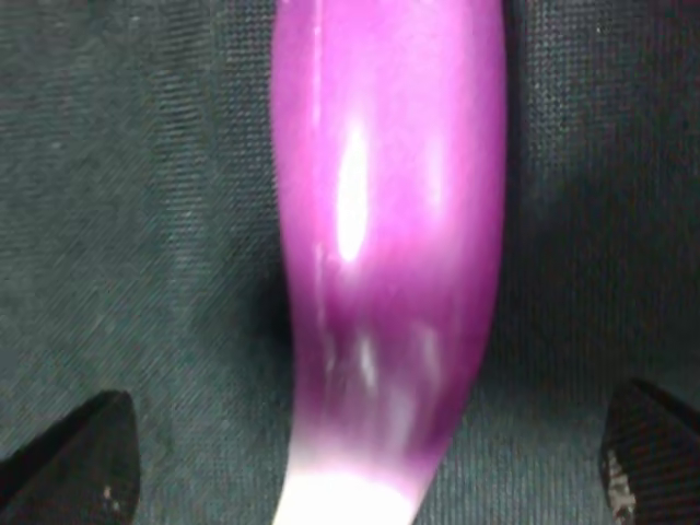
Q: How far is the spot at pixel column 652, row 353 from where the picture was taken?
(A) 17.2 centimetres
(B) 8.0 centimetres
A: A
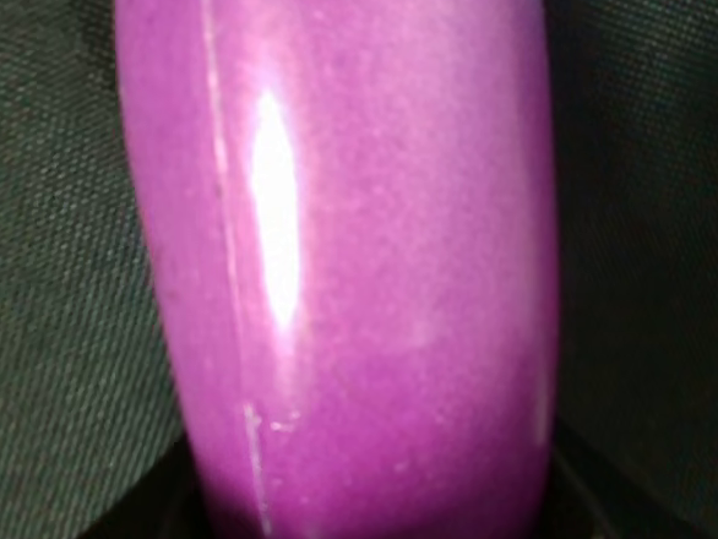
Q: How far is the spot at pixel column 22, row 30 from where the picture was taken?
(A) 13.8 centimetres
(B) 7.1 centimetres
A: A
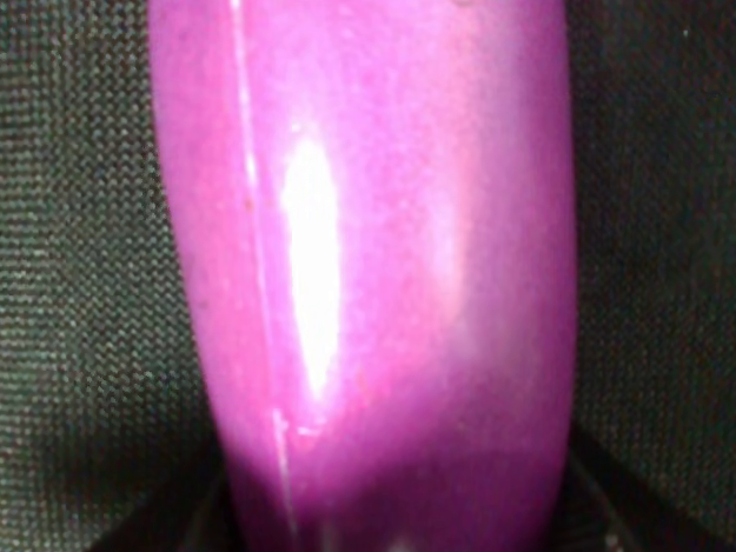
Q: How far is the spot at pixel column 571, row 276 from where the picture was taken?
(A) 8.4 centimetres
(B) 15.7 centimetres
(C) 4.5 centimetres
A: A
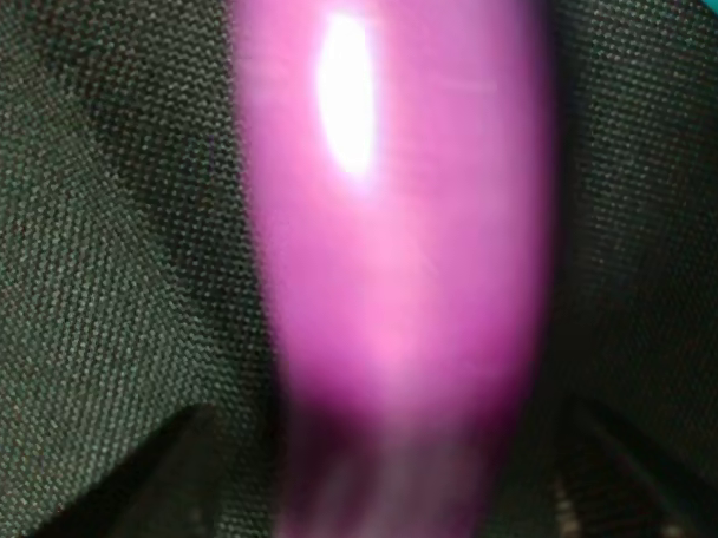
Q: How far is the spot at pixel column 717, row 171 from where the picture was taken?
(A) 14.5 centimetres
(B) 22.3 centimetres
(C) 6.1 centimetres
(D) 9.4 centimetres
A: A
